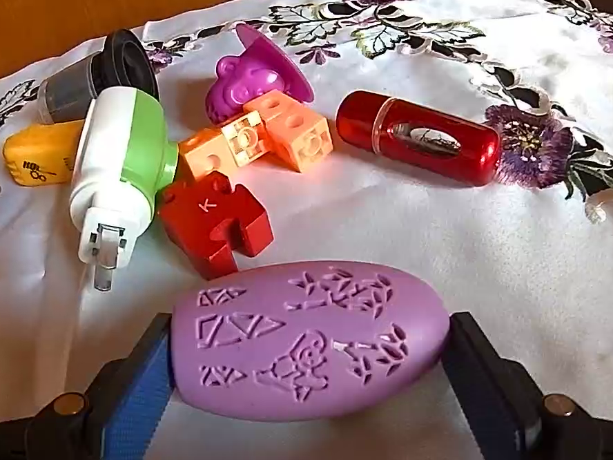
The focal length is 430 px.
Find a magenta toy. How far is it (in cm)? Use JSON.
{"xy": [261, 68], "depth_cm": 19.8}
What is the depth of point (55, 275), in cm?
15.2
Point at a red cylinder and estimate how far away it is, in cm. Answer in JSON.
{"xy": [449, 146], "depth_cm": 16.0}
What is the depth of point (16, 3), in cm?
36.8
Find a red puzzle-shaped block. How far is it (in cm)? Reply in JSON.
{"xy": [211, 217], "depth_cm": 14.9}
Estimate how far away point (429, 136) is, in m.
0.164
